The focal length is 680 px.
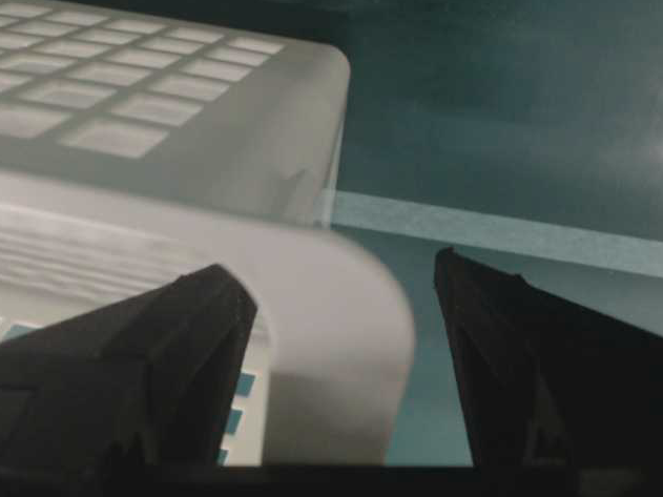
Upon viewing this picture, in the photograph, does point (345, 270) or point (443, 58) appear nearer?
point (345, 270)

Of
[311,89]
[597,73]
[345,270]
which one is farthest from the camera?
[597,73]

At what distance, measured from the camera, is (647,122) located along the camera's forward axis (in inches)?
6.78

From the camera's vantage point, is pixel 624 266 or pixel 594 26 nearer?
pixel 594 26

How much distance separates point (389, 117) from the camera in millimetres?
182

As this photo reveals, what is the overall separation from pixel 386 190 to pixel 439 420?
0.09 m

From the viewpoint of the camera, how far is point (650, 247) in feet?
0.62

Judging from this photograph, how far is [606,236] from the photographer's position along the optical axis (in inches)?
7.50

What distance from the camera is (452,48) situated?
170mm

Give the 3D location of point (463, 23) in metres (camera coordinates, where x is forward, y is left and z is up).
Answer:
(0.167, -0.032, 0.055)

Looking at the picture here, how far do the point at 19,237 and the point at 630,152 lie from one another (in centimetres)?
18.0

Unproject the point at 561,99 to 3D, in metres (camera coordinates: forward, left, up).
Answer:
(0.172, -0.058, 0.037)

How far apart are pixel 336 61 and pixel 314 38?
0.01 meters

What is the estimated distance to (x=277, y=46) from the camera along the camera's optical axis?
0.16 metres

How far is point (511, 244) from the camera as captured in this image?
196mm

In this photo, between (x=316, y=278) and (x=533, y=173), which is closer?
(x=316, y=278)

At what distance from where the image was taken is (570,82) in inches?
6.69

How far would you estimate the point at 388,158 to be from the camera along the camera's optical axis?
7.43 inches

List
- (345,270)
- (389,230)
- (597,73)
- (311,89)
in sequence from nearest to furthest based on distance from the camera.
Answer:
(345,270) < (311,89) < (597,73) < (389,230)

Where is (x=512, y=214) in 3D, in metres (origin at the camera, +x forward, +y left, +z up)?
(0.192, -0.051, 0.009)

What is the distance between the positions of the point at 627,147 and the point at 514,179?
0.096 ft

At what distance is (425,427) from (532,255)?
78 mm

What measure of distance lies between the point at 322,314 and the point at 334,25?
108 millimetres
